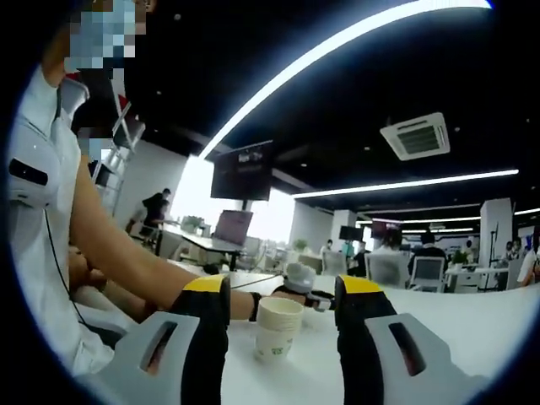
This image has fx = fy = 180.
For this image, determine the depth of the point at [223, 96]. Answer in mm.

approx. 2496 millimeters

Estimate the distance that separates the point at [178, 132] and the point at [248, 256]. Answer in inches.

approx. 126.7 inches

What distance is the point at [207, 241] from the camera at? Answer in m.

approx. 1.025 meters

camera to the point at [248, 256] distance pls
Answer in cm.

approx. 306.6 centimeters

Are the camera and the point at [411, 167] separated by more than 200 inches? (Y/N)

N

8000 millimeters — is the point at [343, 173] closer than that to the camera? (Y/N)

Y

